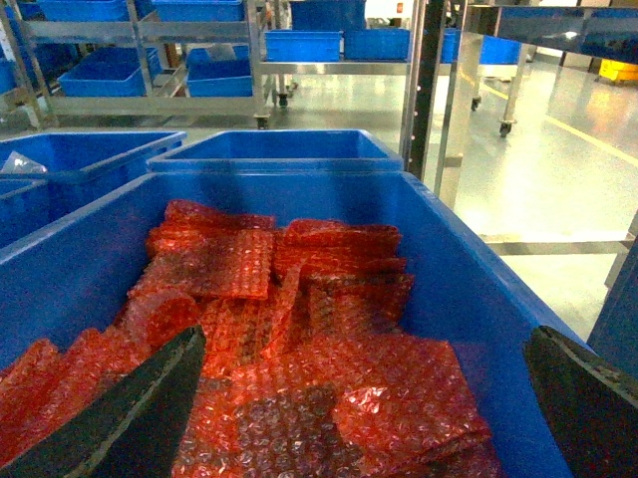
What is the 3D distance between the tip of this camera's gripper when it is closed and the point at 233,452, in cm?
16.2

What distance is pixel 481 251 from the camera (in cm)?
28.3

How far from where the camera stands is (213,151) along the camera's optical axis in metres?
0.820

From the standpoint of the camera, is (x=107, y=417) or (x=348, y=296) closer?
(x=107, y=417)

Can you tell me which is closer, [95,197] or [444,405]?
[444,405]

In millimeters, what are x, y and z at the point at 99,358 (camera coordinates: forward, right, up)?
(264, -150, -73)

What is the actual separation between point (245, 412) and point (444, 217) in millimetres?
229

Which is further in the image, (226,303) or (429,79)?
(429,79)

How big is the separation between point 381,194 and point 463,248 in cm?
25.6

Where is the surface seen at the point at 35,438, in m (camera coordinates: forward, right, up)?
(0.199, -0.144, -0.095)

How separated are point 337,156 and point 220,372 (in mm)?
765

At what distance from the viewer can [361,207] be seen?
546mm

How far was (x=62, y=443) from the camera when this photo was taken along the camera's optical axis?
0.061m

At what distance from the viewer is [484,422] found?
0.231 meters

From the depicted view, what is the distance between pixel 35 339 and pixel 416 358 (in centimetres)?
27.4

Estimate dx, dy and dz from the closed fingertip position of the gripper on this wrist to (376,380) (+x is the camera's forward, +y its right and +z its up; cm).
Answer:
(15.0, 2.3, -6.1)

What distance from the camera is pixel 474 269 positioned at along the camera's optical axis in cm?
27.4

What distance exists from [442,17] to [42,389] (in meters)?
0.754

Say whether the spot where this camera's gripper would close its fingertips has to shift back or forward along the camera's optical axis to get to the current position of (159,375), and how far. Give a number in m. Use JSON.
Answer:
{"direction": "back", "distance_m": 0.024}

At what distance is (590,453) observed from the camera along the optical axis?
0.263 ft

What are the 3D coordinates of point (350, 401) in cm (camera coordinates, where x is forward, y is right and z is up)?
(23.9, 1.5, -9.2)

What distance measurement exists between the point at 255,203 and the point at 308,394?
33.4cm

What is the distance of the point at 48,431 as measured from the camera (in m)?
0.202

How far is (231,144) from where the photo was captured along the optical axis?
3.133 feet

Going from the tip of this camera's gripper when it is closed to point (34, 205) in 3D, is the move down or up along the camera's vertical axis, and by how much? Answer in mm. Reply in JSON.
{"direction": "up", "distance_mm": 76}

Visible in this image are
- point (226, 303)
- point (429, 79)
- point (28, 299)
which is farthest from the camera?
point (429, 79)

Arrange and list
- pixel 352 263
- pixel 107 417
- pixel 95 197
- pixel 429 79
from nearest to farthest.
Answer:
1. pixel 107 417
2. pixel 352 263
3. pixel 95 197
4. pixel 429 79
